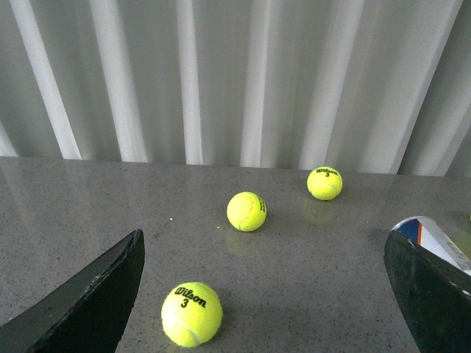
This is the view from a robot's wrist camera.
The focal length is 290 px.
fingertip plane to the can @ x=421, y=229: 0.230 m.
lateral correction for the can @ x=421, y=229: Right.
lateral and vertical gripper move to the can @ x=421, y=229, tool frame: Right: 0.243 m, down: 0.185 m.
